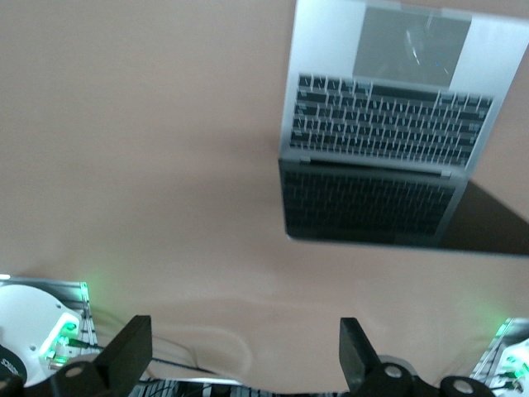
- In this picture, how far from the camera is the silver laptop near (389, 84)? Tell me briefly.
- Approximately 43.0 centimetres.
